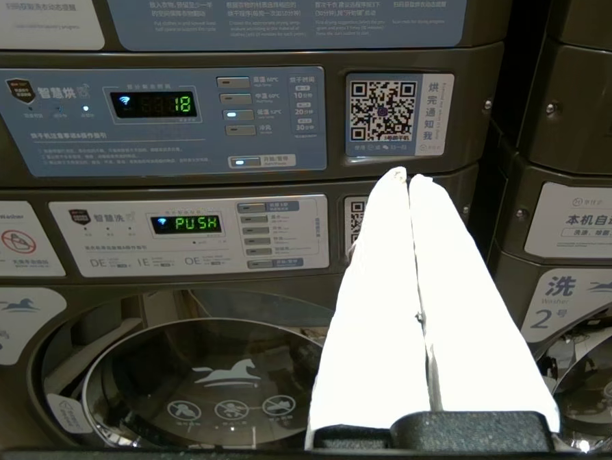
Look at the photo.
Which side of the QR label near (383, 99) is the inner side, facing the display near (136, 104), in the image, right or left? left
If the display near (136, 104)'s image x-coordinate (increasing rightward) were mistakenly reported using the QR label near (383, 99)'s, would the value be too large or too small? too large
